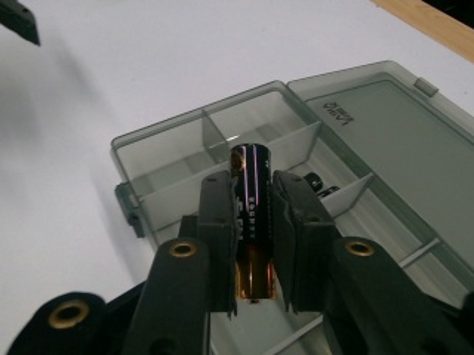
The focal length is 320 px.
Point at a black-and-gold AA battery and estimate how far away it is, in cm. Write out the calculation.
Location: (251, 172)
Opposite edges: (249, 143), (257, 300)
Span in pixels = sqrt((257 - 249)**2 + (300 - 143)**2) = 157 px
Physical span ~ 5.0 cm
Distance from the camera = focal length * physical span / span in pixels = 320 * 5.0 / 157 = 10.2 cm
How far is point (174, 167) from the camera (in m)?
0.240
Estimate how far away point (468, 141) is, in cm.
26.0
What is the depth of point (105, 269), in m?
0.196
